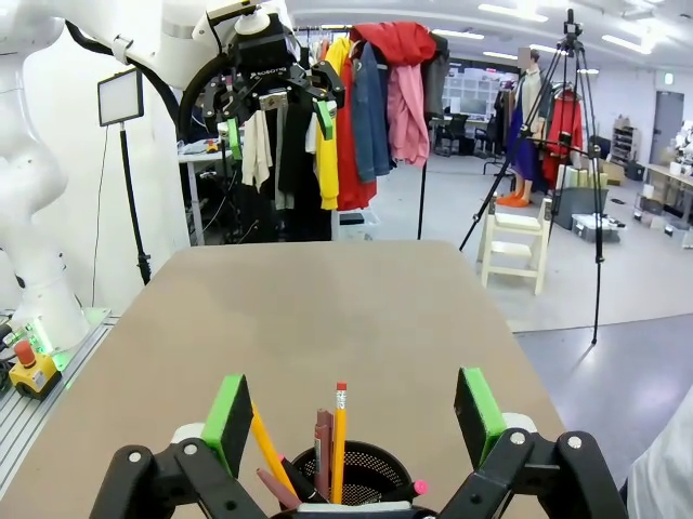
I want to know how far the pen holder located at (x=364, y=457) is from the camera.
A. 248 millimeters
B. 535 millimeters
A.

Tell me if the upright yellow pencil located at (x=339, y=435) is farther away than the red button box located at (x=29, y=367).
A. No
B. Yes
A.

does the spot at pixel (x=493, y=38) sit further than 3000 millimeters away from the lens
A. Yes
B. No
A.

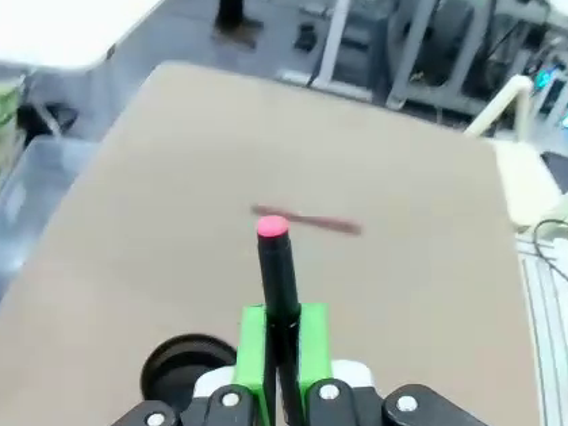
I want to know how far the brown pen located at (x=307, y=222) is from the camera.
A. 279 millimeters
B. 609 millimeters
B.

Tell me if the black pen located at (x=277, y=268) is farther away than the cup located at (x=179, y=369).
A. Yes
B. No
B.

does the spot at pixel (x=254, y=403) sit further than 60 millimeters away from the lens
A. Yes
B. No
A.

